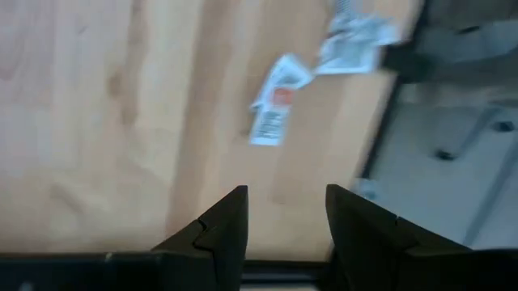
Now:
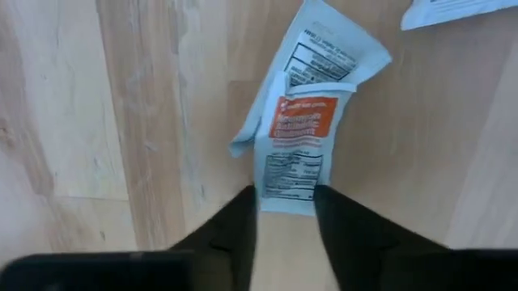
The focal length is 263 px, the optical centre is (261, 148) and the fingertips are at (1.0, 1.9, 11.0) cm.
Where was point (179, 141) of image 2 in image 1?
[216, 103]
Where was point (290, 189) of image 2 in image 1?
[268, 132]
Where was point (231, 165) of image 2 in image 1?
[244, 117]
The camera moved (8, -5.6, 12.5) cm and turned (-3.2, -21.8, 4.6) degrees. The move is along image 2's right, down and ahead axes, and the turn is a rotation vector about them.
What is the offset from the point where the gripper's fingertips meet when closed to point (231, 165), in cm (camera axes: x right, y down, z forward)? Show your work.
In image 1: (244, 117)
Lens distortion: small
Without the rotation = (244, 117) rotated by (3.2, 21.8, -4.6) degrees = (344, 97)
Disparity in x = 344 - 231 = 113 px
Pixels from centre = 344 - 261 = 83 px
Depth = (focal length * move right - pixels from centre * move ahead) / disparity = (263 * 8 - 83 * 12.5) / 113 = (2104 - 1037.5) / 113 = 1066.5 / 113 = 9.4 cm
Right of the camera = (x - centre x) * depth / focal length = (231 - 261) * 9.4 / 263 = -1.1 cm
Down from the camera = (y - centre y) * depth / focal length = (165 - 148) * 9.4 / 263 = 0.6 cm
From the fingertips = (right, down, depth) - fingertips = (-1.1, 0.6, 9.4) - (1.0, 1.9, 11.0) = (-2.1, -1.3, -1.6) cm
Between the fingers? maybe
